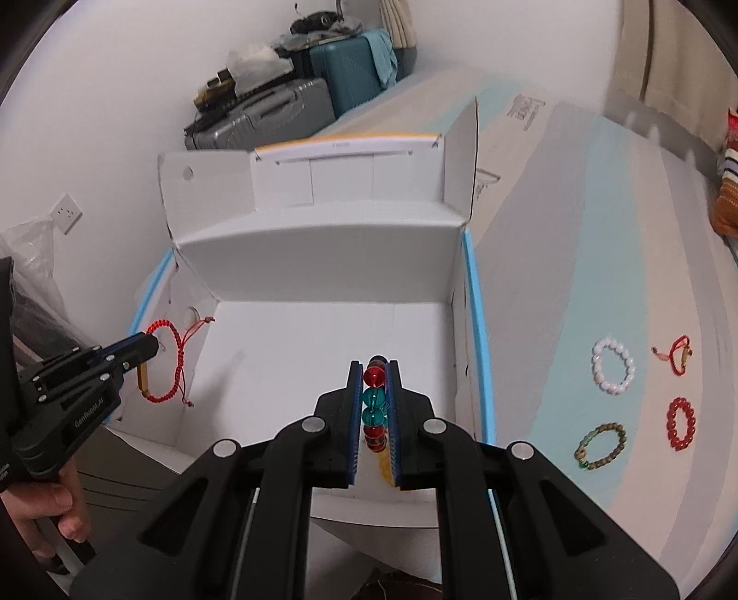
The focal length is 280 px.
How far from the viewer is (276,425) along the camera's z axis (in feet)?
0.874

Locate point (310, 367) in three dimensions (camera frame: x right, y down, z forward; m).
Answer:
(-0.073, 0.073, 0.302)

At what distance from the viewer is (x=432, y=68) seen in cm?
88.1

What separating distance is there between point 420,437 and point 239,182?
0.485m

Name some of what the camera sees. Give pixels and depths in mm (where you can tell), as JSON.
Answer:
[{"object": "multicoloured bead bracelet", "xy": [373, 398]}, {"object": "box", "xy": [322, 273], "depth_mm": 305}, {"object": "white bead bracelet", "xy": [612, 366]}, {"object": "red bead bracelet", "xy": [684, 424]}]

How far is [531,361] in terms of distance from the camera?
0.895ft

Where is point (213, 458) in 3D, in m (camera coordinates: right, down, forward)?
(-0.041, 0.039, 0.055)

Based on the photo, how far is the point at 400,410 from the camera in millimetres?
81

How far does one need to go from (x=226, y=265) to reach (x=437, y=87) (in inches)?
35.76

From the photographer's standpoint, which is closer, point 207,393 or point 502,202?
point 207,393

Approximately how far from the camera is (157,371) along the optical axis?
0.811 feet

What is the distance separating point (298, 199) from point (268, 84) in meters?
0.554

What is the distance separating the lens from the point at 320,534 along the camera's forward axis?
0.686 feet

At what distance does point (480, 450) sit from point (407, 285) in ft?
0.809

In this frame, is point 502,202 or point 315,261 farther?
point 502,202

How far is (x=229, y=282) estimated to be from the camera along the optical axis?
33.1 centimetres

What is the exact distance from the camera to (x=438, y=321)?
31.7 centimetres

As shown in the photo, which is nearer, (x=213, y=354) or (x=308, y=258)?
(x=308, y=258)
